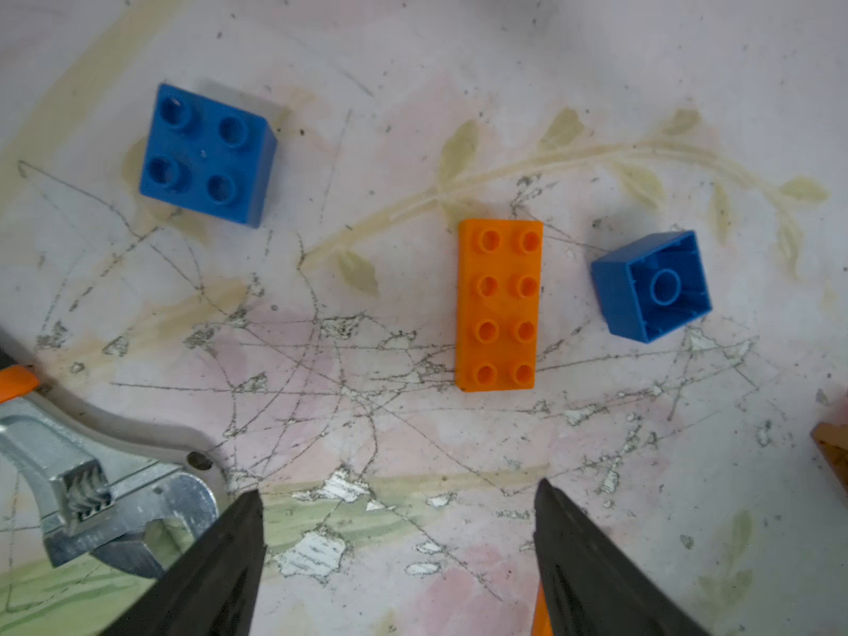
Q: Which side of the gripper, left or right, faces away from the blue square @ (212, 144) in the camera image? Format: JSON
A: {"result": "right"}
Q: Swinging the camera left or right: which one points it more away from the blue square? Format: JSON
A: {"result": "right"}
